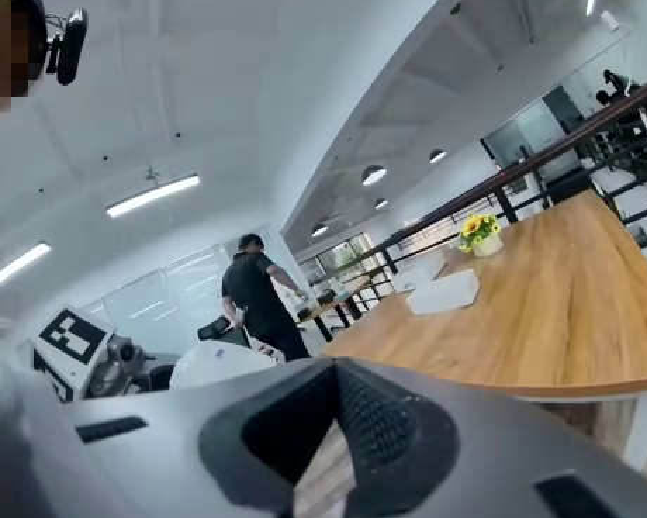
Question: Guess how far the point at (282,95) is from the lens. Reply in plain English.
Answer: In this image, the depth of the point at (282,95) is roughly 2.31 metres.

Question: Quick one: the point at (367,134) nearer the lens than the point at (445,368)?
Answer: no

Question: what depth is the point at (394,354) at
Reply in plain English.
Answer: From the look of it, the point at (394,354) is 0.53 metres from the camera.

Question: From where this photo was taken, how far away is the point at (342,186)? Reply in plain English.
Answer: Seen from the camera, the point at (342,186) lies at a depth of 6.12 metres.

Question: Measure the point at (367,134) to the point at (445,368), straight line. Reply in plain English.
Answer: A straight line from the point at (367,134) to the point at (445,368) would be 5.39 metres long.

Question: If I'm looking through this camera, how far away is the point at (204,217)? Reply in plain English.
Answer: Along the camera's viewing axis, the point at (204,217) is 3.49 metres out.

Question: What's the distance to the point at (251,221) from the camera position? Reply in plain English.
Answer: Measured from the camera, the point at (251,221) is 3.78 metres away.

